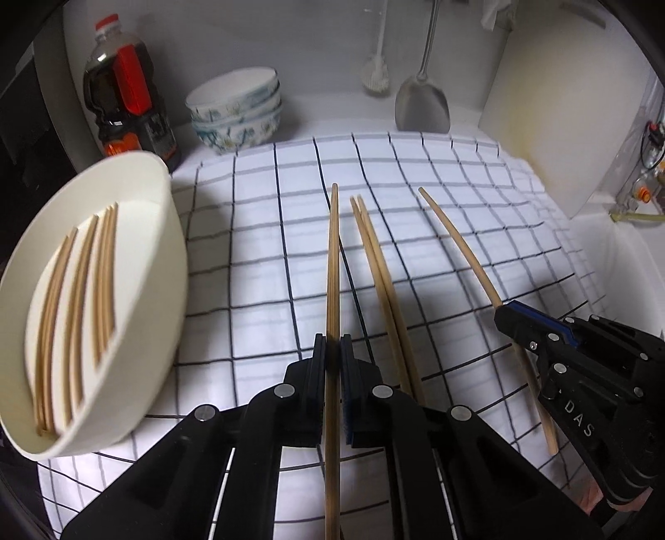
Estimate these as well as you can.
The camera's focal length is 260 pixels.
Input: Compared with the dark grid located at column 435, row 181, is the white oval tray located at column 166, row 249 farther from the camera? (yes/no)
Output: no
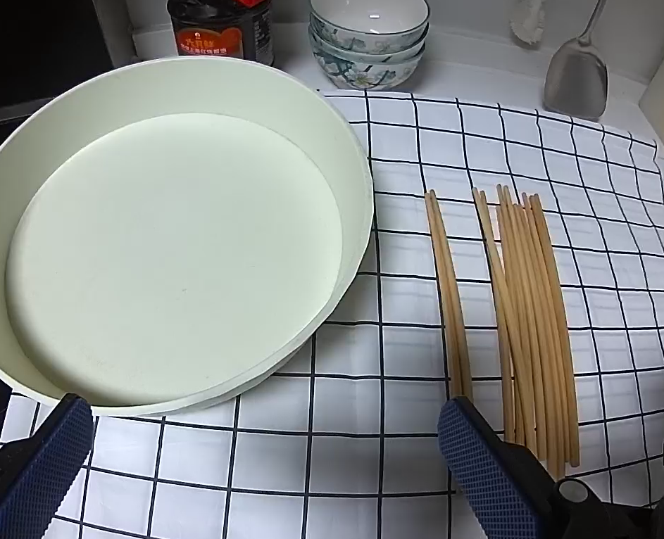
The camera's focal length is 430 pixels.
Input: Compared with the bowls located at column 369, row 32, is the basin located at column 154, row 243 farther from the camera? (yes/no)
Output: no
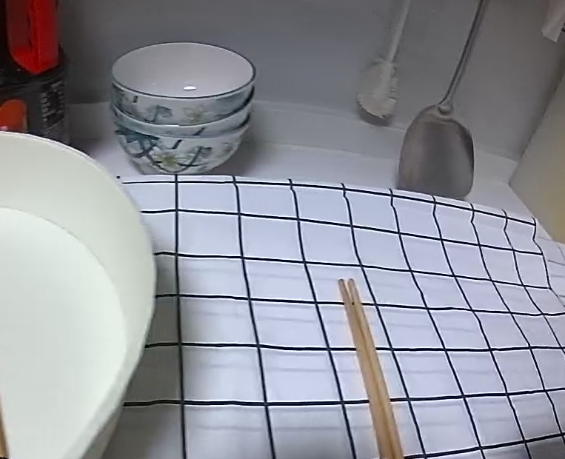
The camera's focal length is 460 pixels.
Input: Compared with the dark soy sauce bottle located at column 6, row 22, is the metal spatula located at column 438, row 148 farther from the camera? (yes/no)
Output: yes
